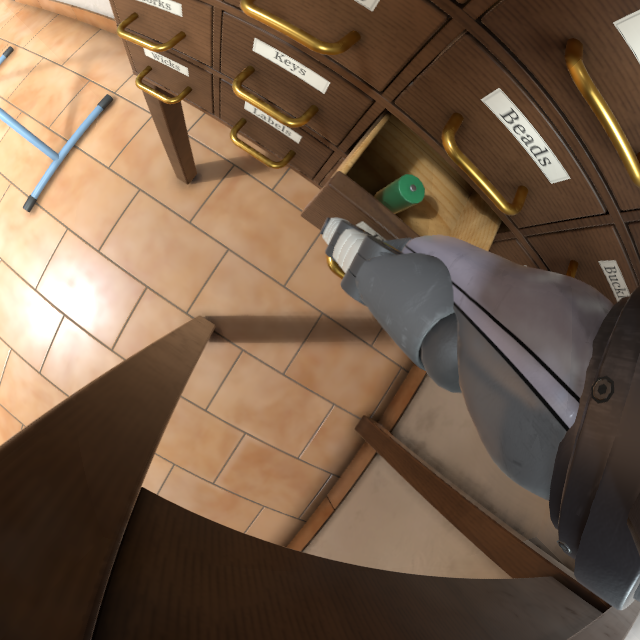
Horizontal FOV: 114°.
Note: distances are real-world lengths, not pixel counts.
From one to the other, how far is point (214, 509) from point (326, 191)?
0.905 m

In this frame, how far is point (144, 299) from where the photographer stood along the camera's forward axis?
2.280 ft

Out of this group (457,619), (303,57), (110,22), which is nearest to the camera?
(457,619)

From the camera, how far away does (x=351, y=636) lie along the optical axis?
84 millimetres

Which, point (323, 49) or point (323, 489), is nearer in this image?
point (323, 49)

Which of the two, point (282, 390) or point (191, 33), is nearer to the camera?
point (191, 33)

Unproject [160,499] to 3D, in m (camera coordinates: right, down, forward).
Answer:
(-0.069, 0.078, 0.113)

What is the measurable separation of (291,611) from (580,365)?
0.128m

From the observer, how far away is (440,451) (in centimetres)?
63.3

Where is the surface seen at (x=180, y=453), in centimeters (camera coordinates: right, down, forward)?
(-36.7, 35.1, 74.1)

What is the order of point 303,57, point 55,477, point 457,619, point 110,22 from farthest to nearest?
point 110,22, point 303,57, point 457,619, point 55,477

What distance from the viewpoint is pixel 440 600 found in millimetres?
134

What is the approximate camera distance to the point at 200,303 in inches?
28.90

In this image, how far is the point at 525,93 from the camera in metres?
0.113

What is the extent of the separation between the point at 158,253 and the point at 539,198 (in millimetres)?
755

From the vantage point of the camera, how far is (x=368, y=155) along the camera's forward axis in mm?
270

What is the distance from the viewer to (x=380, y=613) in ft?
0.349

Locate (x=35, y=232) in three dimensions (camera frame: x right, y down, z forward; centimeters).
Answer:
(-75.0, -23.1, 58.9)

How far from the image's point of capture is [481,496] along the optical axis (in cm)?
47.5

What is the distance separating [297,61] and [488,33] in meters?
0.140

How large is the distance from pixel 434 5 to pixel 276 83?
15.8 centimetres

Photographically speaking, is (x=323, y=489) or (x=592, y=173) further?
(x=323, y=489)

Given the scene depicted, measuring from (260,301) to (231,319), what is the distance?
8.3 cm
